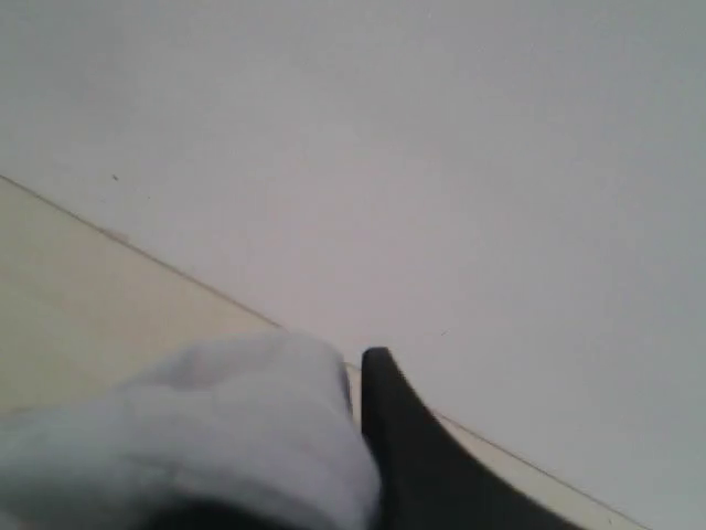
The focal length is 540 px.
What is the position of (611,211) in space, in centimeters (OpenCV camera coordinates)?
(10.6, -1.3, 22.4)

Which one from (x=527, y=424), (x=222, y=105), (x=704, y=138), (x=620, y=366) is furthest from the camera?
(x=527, y=424)

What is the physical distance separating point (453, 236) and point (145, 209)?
7.44 inches

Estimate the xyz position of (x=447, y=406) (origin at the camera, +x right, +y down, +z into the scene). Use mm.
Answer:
(73, 125, 414)

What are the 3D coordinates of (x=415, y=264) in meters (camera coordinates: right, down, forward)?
(0.035, 0.012, 0.294)

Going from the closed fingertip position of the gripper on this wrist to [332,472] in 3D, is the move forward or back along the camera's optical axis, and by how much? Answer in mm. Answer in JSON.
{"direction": "back", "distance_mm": 46}

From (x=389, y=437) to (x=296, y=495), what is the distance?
0.019m

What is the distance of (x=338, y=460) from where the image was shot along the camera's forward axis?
8.2 centimetres

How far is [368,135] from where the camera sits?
0.231 m

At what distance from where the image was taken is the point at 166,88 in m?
0.247

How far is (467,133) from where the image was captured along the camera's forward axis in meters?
0.215

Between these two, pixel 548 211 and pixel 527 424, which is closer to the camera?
pixel 548 211

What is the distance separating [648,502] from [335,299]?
12.27 inches

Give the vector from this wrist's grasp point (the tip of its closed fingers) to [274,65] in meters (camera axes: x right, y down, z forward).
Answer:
(-0.030, -0.102, 0.098)

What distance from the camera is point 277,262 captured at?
33.5 centimetres

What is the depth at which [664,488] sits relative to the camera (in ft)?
1.346

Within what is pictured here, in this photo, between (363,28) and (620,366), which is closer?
(363,28)

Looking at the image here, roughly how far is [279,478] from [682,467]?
40.9cm

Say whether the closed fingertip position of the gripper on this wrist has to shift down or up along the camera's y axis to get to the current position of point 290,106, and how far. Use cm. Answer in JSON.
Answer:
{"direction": "up", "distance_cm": 9.0}

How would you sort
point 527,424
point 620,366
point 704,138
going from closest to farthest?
1. point 704,138
2. point 620,366
3. point 527,424

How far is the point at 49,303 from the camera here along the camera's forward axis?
337 mm

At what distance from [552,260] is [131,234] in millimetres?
261

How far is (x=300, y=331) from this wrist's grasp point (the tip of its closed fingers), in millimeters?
275

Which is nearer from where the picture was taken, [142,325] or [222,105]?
[222,105]

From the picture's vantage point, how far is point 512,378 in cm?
35.7

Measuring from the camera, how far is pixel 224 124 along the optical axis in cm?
25.3

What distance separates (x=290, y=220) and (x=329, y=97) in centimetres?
9.2
